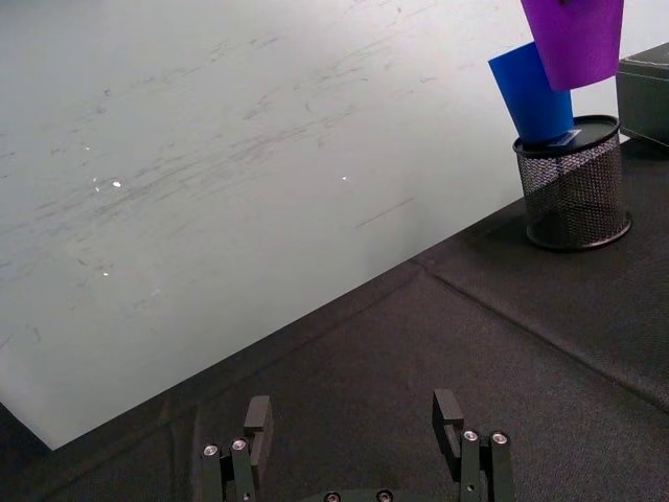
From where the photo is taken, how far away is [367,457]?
266 mm

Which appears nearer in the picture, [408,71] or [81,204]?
[81,204]

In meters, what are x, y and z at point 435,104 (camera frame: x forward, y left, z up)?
(0.702, -0.170, 0.240)

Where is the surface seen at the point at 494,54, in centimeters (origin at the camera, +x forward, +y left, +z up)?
(70.7, -27.5, 32.7)

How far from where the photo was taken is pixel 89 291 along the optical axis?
0.626m

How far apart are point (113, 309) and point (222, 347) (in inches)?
7.36

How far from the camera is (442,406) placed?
0.163 m

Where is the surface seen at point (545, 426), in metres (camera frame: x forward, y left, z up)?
(0.239, -0.123, -0.107)

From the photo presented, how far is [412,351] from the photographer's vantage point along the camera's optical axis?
1.104 ft

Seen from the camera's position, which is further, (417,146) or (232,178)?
(417,146)

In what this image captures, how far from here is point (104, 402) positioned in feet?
2.251

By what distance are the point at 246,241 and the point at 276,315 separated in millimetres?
150

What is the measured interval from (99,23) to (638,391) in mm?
678

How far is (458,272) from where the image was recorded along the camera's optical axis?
0.407 meters

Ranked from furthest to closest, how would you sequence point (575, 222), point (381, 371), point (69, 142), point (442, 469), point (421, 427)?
point (69, 142) → point (575, 222) → point (381, 371) → point (421, 427) → point (442, 469)

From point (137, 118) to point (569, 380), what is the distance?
23.39 inches

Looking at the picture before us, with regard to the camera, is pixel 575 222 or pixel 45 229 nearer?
pixel 575 222

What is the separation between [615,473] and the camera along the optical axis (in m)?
0.205

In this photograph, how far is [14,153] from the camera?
1.791 ft

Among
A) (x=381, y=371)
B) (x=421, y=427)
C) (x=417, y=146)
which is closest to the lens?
(x=421, y=427)

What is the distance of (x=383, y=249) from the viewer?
759 millimetres

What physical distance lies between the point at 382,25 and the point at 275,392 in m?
0.560

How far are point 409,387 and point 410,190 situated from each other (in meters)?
0.485
